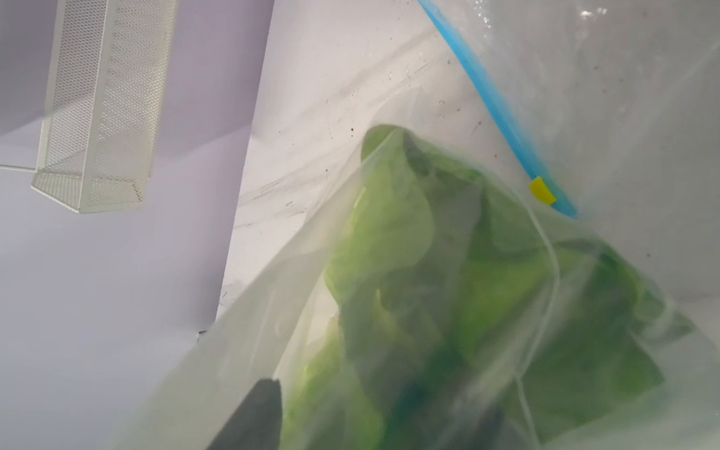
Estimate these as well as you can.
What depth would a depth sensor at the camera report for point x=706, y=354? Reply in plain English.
Point x=706, y=354 lies at roughly 5.6 inches from the camera.
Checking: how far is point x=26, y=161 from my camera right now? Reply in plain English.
The range from the camera to point x=26, y=161 is 17.1 inches.
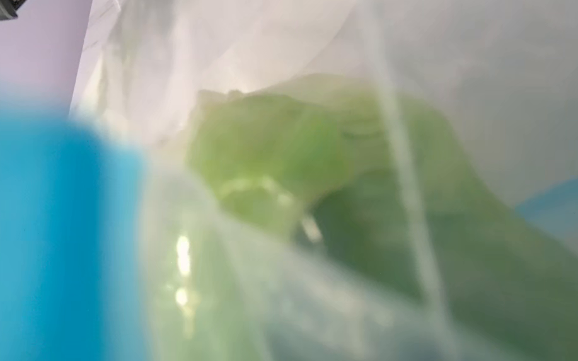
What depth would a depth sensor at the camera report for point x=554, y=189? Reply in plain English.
Point x=554, y=189 lies at roughly 5.8 inches from the camera.
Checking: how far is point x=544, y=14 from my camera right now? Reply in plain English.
The range from the camera to point x=544, y=14 is 6.3 inches.
